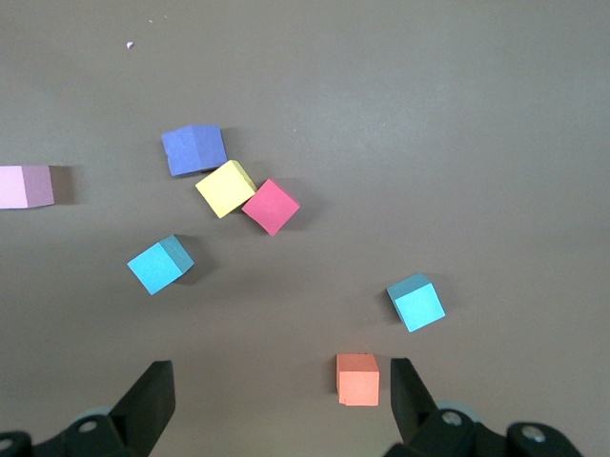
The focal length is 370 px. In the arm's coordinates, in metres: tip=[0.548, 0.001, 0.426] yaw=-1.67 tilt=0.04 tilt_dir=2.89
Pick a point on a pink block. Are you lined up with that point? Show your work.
Pink block: at (272, 207)
Going straight down, the gripper lands at: (299, 224)
Error right in the picture ≈ -0.038 m
Error up in the picture ≈ 0.033 m
Picture right, in the arm's axes = (cos(yaw), sin(yaw)) = (cos(-1.67), sin(-1.67)) = (-0.099, -0.995)
Picture up, in the arm's axes = (-sin(yaw), cos(yaw)) = (0.995, -0.099)
Move = error right × picture right + error up × picture up = -0.038 × (-0.099, -0.995) + 0.033 × (0.995, -0.099) = (0.037, 0.035) m
Target = tip + move = (0.548, 0.001) + (0.037, 0.035) = (0.585, 0.036) m
Distance to move = √(0.037² + 0.035²) = 0.051 m
Lined up (within 0.02 m)? 0.051 ≥ 0.02, so no
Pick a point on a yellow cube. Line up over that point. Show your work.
Yellow cube: at (227, 188)
Going straight down, the gripper lands at: (299, 224)
Error right in the picture ≈ -0.101 m
Error up in the picture ≈ 0.061 m
Picture right, in the arm's axes = (cos(yaw), sin(yaw)) = (cos(-1.67), sin(-1.67)) = (-0.099, -0.995)
Picture up, in the arm's axes = (-sin(yaw), cos(yaw)) = (0.995, -0.099)
Move = error right × picture right + error up × picture up = -0.101 × (-0.099, -0.995) + 0.061 × (0.995, -0.099) = (0.071, 0.094) m
Target = tip + move = (0.548, 0.001) + (0.071, 0.094) = (0.619, 0.095) m
Distance to move = √(0.071² + 0.094²) = 0.118 m
Lined up to begin with (within 0.02 m)? 0.118 ≥ 0.02, so no
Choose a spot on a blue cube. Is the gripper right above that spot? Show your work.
Blue cube: at (193, 147)
Going straight down, the gripper lands at: (299, 224)
Error right in the picture ≈ -0.140 m
Error up in the picture ≈ 0.118 m
Picture right, in the arm's axes = (cos(yaw), sin(yaw)) = (cos(-1.67), sin(-1.67)) = (-0.099, -0.995)
Picture up, in the arm's axes = (-sin(yaw), cos(yaw)) = (0.995, -0.099)
Move = error right × picture right + error up × picture up = -0.140 × (-0.099, -0.995) + 0.118 × (0.995, -0.099) = (0.131, 0.128) m
Target = tip + move = (0.548, 0.001) + (0.131, 0.128) = (0.679, 0.129) m
Distance to move = √(0.131² + 0.128²) = 0.183 m
Lined up (within 0.02 m)? 0.183 ≥ 0.02, so no
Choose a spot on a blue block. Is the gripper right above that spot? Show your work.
Blue block: at (164, 262)
Going straight down, the gripper lands at: (299, 224)
Error right in the picture ≈ -0.195 m
Error up in the picture ≈ -0.043 m
Picture right, in the arm's axes = (cos(yaw), sin(yaw)) = (cos(-1.67), sin(-1.67)) = (-0.099, -0.995)
Picture up, in the arm's axes = (-sin(yaw), cos(yaw)) = (0.995, -0.099)
Move = error right × picture right + error up × picture up = -0.195 × (-0.099, -0.995) + (-0.043) × (0.995, -0.099) = (-0.023, 0.198) m
Target = tip + move = (0.548, 0.001) + (-0.023, 0.198) = (0.525, 0.199) m
Distance to move = √((-0.023)² + 0.198²) = 0.199 m
Lined up (within 0.02 m)? 0.199 ≥ 0.02, so no
